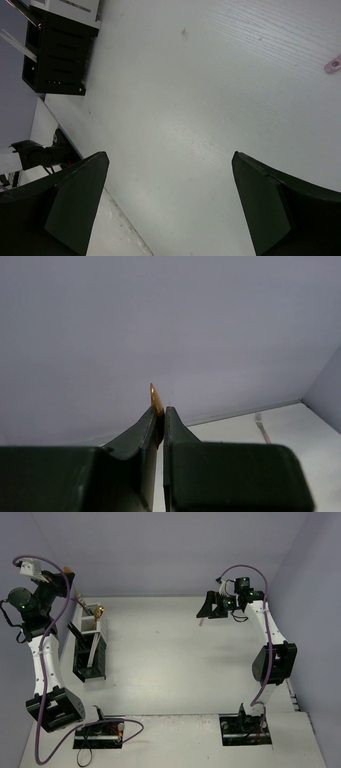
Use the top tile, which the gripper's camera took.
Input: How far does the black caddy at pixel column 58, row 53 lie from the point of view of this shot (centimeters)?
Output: About 50.6 cm.
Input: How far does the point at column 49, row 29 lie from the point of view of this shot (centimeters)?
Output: About 46.8 cm.
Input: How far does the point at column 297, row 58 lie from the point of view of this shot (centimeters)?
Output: About 28.0 cm.
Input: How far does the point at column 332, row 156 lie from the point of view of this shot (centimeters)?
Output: About 26.3 cm.
